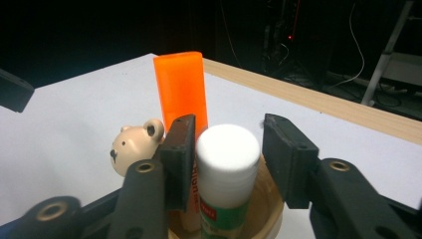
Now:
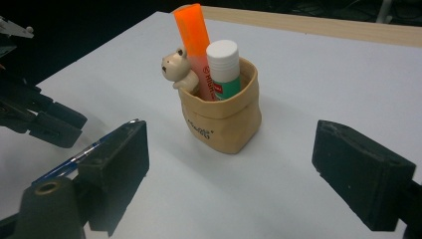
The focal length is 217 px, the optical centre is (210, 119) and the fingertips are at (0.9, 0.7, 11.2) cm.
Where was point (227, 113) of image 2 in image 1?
out of view
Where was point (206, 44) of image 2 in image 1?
[201, 125]
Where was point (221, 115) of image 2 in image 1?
out of view
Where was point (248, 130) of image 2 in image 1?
out of view
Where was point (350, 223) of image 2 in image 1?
out of view
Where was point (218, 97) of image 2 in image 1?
[207, 222]
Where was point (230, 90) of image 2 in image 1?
[231, 221]
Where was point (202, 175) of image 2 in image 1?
out of view
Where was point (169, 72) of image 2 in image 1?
[122, 162]
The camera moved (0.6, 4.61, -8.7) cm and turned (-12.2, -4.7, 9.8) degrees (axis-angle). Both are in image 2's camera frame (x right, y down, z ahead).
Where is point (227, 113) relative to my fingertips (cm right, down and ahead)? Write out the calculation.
Match in image 1: out of view, so can't triangulate
Depth by eye ~ 18.1 cm
Right of the camera = (x - centre x) * depth / focal length = (227 - 210) * 18.1 / 217 = 1.4 cm
Down from the camera = (y - centre y) * depth / focal length = (113 - 119) * 18.1 / 217 = -0.5 cm
From the fingertips = (right, down, depth) - fingertips = (1.4, -0.5, 18.1) - (0.9, 0.7, 11.2) = (0.5, -1.2, 6.9) cm
Between the fingers? no
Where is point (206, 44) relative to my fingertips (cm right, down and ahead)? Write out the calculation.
Match in image 1: (201, 125)
Lens distortion: small
Corrected for the turn = (201, 125) rotated by (12.2, 4.7, -9.8) degrees = (216, 78)
Parallax in y = 78 - 44 = 34 px
Pixels from centre = 78 - 119 = -41 px
Depth = (focal length * move down - pixels from centre * move ahead) / parallax = (217 * 4.61 - (-41) * (-8.7)) / 34 = (1000.37 - 356.7) / 34 = 643.67 / 34 = 18.9 cm
Right of the camera = (x - centre x) * depth / focal length = (206 - 210) * 18.9 / 217 = -0.3 cm
Down from the camera = (y - centre y) * depth / focal length = (44 - 119) * 18.9 / 217 = -6.5 cm
From the fingertips = (right, down, depth) - fingertips = (-0.3, -6.5, 18.9) - (0.9, 0.7, 11.2) = (-1.2, -7.2, 7.7) cm
Between the fingers? no
